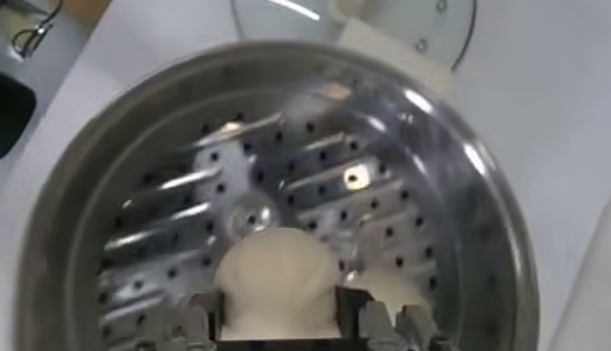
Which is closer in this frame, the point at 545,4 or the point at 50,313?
the point at 50,313

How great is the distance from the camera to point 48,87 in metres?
0.945

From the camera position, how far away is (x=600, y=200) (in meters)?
0.548

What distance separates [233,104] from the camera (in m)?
0.325

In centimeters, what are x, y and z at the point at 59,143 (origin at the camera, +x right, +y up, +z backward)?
(-25.5, 3.4, -45.0)

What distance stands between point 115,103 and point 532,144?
470mm

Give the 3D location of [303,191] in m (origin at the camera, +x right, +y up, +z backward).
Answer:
(-0.002, -0.012, -0.341)

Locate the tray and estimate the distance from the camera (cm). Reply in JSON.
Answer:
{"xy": [176, 218], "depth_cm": 31.7}

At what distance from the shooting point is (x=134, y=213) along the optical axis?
31.0cm

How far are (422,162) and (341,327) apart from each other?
0.528ft

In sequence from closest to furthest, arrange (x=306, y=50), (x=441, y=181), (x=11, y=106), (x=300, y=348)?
(x=300, y=348) → (x=306, y=50) → (x=441, y=181) → (x=11, y=106)

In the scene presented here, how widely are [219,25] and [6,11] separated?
0.846 m

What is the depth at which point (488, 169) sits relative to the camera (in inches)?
11.45

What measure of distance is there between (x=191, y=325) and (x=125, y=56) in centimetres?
38.6

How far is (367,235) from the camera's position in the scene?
34.3 cm

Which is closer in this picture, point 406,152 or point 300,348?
point 300,348

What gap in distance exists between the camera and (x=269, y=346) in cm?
15.6

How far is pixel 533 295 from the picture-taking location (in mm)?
283

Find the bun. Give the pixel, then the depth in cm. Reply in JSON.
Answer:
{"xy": [273, 276], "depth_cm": 21.8}
